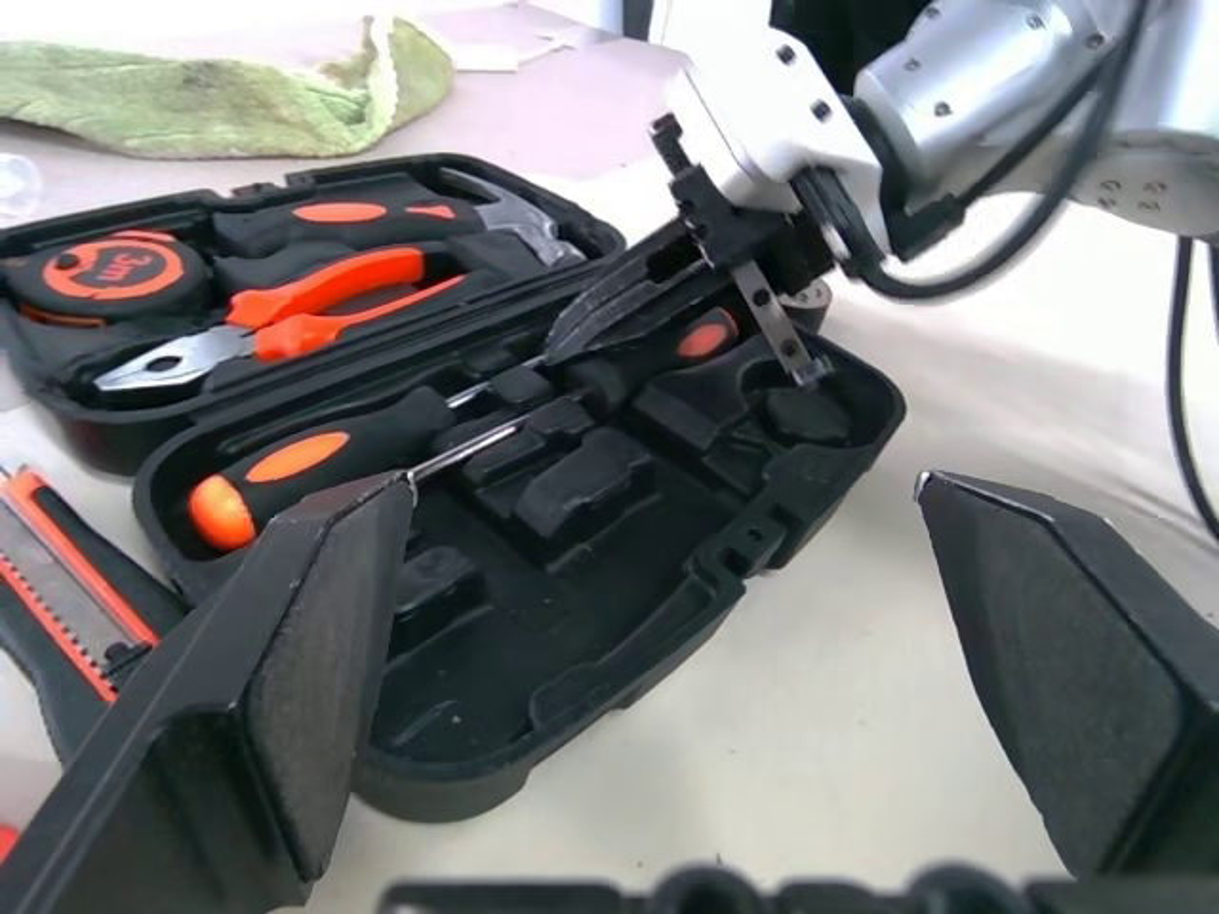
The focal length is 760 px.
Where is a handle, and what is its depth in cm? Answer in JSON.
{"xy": [235, 503], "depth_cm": 19.8}
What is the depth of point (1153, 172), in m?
0.218
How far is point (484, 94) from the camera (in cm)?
53.7
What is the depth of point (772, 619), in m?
0.234
